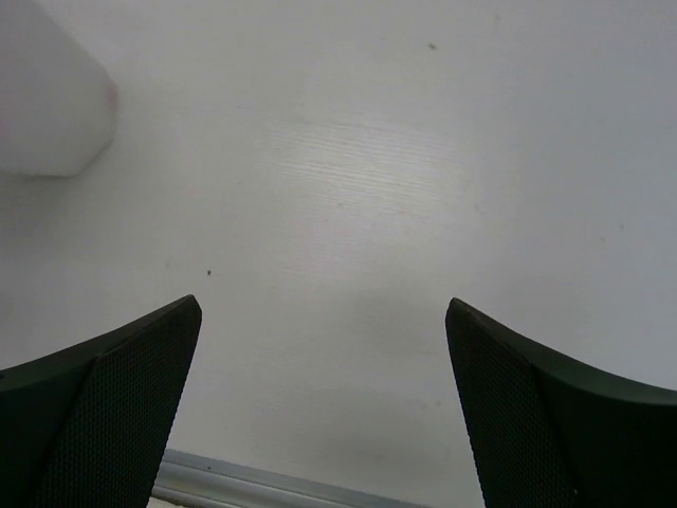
Q1. The point at (143, 392) or the point at (463, 125), farther from camera?
A1. The point at (463, 125) is further away.

Q2. In terms of distance from the camera, does the point at (511, 428) exceed the point at (281, 405)?
A2. No.

Q3. What's the depth of the point at (4, 178) in this frame?
A3. It's roughly 493 mm from the lens.

Q4. is the camera less than 200 mm away from the point at (231, 184)
A4. No.

Q5. Along the viewing direction, how far away is the point at (326, 397)?
A5. 440 mm.

Q6. What is the true 3D distance from the point at (4, 178) to the point at (326, 397)?
A6. Best guess: 463 mm.

